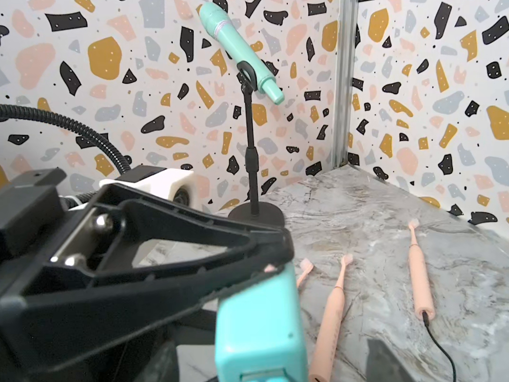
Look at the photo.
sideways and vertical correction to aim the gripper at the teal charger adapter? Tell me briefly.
The move is 0.5 centimeters to the left and 1.3 centimeters up.
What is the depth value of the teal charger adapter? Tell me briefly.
8.6 centimeters.
